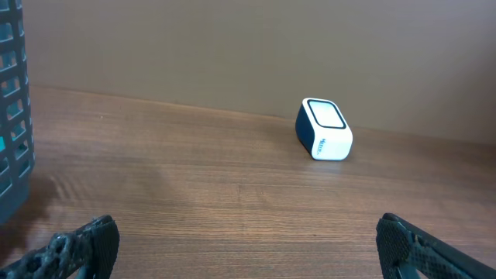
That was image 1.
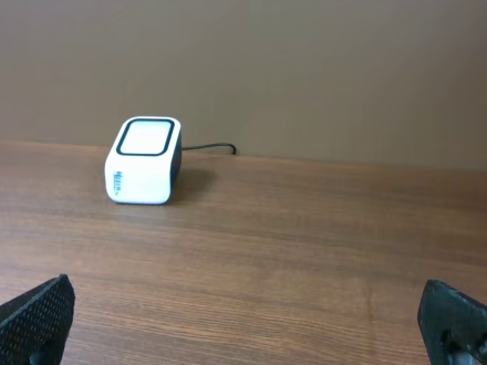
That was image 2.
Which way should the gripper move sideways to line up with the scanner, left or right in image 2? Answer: left
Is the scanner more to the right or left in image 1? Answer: right
